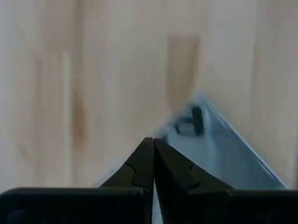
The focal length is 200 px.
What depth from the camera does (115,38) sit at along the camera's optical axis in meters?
0.199

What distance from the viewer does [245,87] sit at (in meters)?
0.203

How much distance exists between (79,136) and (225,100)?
152 millimetres

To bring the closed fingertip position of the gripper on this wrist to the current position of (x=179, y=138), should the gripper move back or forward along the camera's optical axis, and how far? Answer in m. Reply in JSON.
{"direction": "forward", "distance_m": 0.094}

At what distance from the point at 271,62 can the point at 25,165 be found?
27.1 cm

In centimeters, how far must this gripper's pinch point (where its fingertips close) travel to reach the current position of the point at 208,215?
6.5

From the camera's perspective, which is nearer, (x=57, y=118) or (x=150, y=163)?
(x=150, y=163)

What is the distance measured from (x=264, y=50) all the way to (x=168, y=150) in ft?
0.562

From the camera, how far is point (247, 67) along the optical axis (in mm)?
203

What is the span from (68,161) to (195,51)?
0.171 metres

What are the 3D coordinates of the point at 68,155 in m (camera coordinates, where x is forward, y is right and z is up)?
(0.202, -0.083, -0.045)

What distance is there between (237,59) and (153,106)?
94 millimetres

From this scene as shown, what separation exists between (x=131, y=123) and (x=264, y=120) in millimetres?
133

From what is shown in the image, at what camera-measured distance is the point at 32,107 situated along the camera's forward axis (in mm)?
200

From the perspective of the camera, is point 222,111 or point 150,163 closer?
point 150,163

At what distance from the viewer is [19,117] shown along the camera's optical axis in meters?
0.200

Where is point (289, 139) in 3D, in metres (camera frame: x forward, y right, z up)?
(0.206, 0.139, -0.027)

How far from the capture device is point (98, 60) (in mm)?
199

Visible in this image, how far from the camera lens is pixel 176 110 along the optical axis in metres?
0.203

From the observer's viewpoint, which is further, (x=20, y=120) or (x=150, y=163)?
(x=20, y=120)

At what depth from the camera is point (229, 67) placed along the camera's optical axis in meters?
0.202

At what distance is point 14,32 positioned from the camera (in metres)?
0.197

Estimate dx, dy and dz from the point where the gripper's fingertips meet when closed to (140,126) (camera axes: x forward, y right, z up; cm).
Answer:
(9.3, -1.3, 0.6)

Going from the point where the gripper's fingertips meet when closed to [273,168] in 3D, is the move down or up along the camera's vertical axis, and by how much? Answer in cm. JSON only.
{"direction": "down", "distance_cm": 3.6}

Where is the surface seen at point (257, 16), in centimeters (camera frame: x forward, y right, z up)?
(20.1, 10.5, 9.3)
